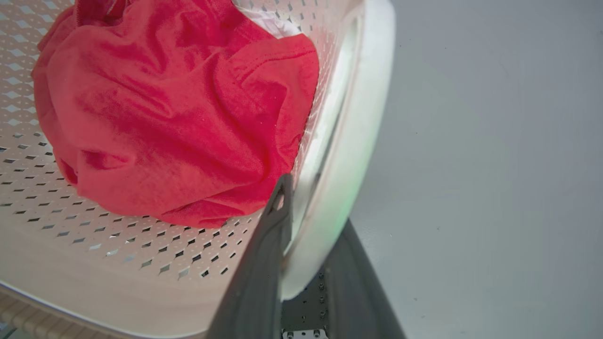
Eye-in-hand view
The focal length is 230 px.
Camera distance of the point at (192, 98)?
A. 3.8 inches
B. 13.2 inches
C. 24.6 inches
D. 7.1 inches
D. 7.1 inches
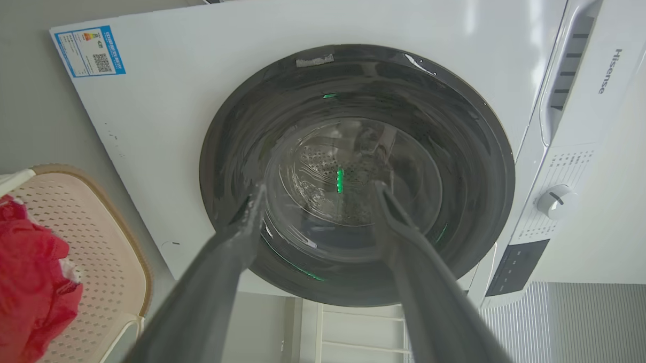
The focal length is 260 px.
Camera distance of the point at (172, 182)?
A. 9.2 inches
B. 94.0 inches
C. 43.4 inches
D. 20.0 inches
D. 20.0 inches
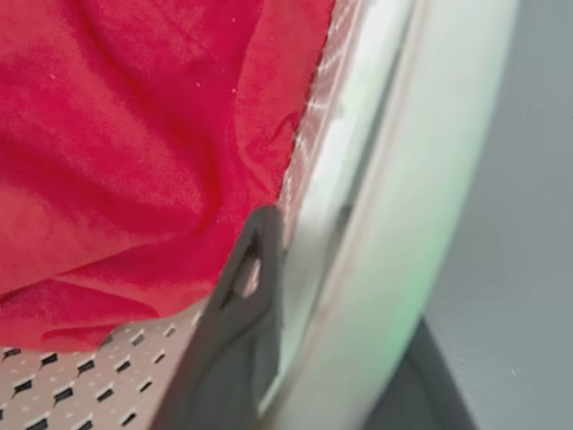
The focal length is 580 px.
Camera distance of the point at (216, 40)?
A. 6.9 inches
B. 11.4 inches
A. 6.9 inches
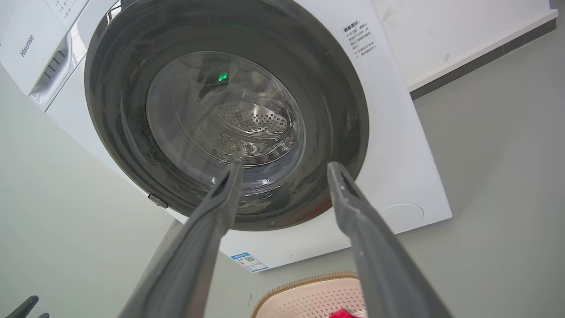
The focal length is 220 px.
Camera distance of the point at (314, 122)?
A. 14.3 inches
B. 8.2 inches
A. 14.3 inches
